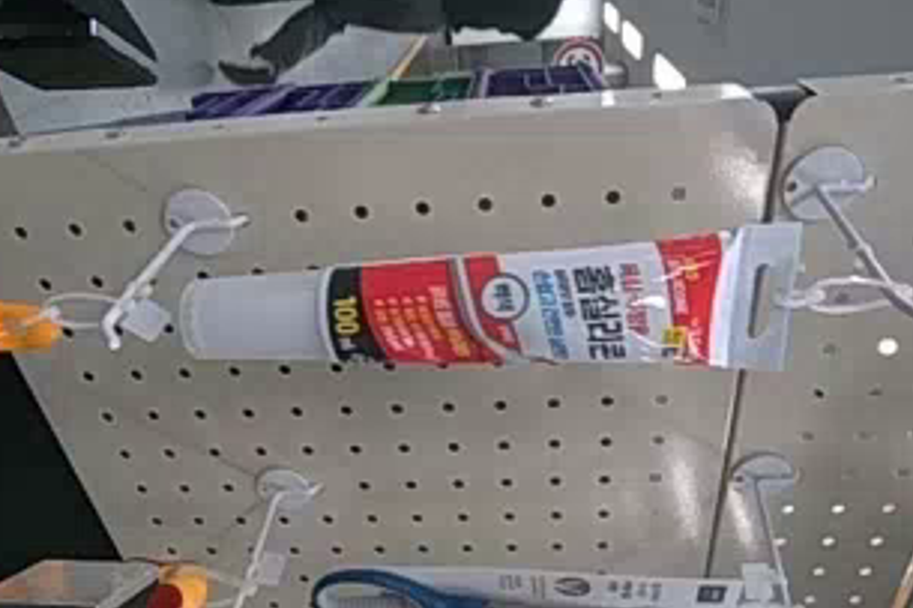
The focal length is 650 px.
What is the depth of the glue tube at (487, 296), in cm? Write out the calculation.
True size ≈ 19.5 cm
Endpoints: (184, 296), (755, 296)
Size in the image = 755 - 184 = 571 px
Distance = focal length * true size / size in the image = 650 * 19.5 / 571 = 22.2 cm
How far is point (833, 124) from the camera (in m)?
0.269
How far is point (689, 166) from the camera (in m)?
0.284
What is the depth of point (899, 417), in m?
0.348
